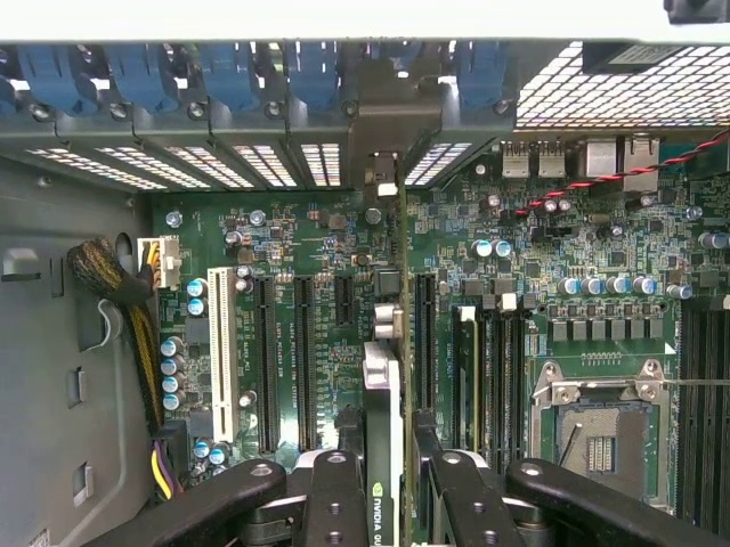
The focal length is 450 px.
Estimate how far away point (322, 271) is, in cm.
22.9
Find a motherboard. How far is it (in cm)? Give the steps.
Location: (549, 310)
Opposite edges: (158, 305), (699, 336)
Size in pixels = √((699 − 158)² + (336 − 305)²) = 542 px
True size ≈ 28.5 cm
Distance = focal length × true size ÷ size in pixels = 450 × 28.5 ÷ 542 = 23.7 cm
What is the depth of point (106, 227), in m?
0.192
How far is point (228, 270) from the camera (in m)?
0.216
